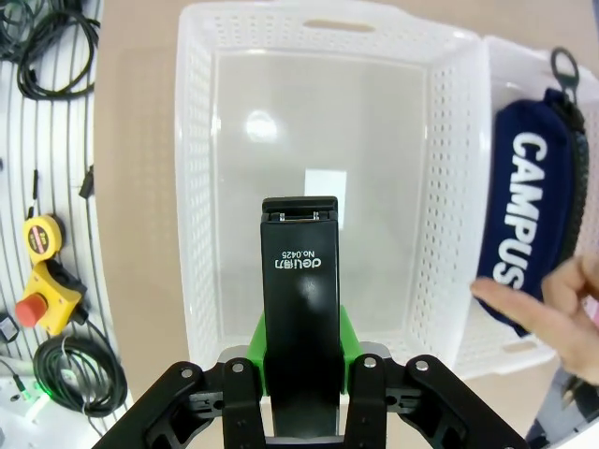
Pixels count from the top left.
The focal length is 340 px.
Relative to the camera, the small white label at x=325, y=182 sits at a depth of 29 cm.
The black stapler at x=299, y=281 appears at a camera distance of 11 cm.
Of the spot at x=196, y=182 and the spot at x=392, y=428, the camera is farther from the spot at x=392, y=428.
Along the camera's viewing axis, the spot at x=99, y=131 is 26 cm out.
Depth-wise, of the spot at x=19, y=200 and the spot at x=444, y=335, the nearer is the spot at x=444, y=335.
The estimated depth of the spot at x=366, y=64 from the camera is 26 cm.
